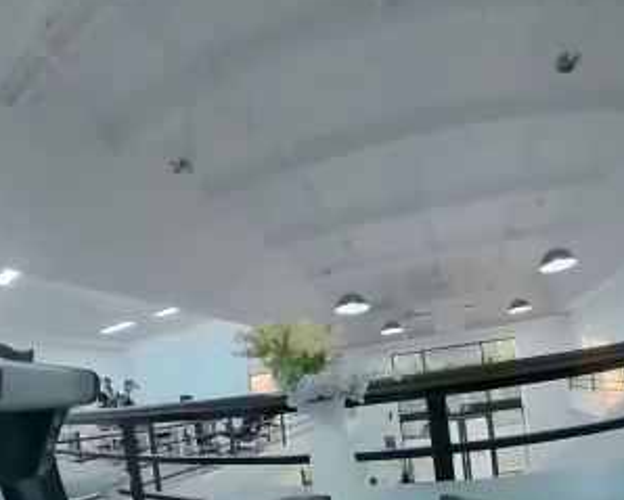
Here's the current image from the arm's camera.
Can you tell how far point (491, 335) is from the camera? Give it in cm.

about 589.5 cm

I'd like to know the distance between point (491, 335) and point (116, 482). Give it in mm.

about 6810 mm

